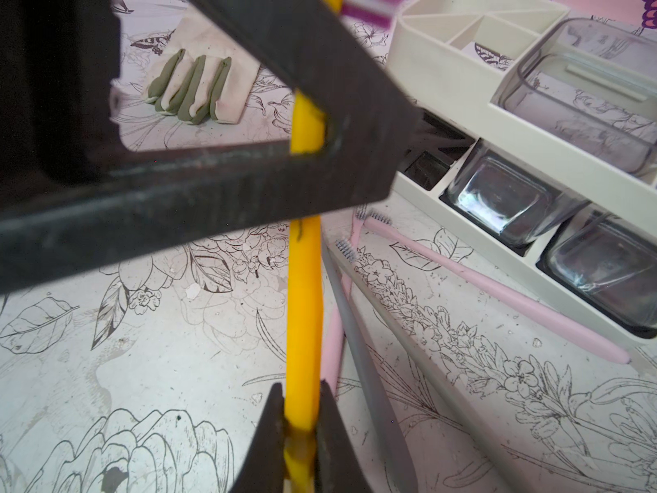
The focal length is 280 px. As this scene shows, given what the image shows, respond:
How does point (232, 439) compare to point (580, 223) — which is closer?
point (232, 439)

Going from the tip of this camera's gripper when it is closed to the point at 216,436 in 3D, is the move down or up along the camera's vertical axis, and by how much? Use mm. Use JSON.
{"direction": "down", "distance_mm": 63}

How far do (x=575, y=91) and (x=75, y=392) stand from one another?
371mm

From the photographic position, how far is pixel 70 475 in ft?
0.509

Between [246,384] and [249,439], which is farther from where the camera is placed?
[246,384]

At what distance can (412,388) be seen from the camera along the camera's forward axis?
0.623ft

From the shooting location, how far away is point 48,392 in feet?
0.562

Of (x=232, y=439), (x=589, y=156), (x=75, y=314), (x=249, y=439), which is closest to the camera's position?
(x=249, y=439)

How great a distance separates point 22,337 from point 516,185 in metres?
0.387

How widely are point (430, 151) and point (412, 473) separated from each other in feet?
0.741

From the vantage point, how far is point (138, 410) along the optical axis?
0.172 metres

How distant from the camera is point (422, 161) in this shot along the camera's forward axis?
0.257 meters

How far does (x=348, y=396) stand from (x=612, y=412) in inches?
6.37

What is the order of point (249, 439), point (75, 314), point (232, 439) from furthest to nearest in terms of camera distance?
point (75, 314) > point (232, 439) > point (249, 439)

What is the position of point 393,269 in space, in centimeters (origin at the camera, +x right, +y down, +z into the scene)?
(5.0, 1.6, 22.5)

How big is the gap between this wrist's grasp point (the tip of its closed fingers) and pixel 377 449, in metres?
0.110

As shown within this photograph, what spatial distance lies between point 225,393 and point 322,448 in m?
0.136

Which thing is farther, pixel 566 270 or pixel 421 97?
pixel 566 270

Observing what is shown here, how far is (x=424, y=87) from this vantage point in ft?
0.584

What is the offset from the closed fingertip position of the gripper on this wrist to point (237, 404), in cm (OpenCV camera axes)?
(-5.1, 4.7, 8.2)

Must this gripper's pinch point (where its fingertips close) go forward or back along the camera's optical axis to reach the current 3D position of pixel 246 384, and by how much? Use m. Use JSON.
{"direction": "forward", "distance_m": 0.088}

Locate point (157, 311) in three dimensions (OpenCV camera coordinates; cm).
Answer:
(-13.1, 4.6, 19.9)

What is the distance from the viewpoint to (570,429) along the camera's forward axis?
187 mm

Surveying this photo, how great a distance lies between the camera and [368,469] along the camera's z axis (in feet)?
0.207

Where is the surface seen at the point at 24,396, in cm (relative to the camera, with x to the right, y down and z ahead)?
(-20.9, 9.6, 16.9)

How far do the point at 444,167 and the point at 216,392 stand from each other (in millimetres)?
247

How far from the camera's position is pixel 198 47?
1.023ft
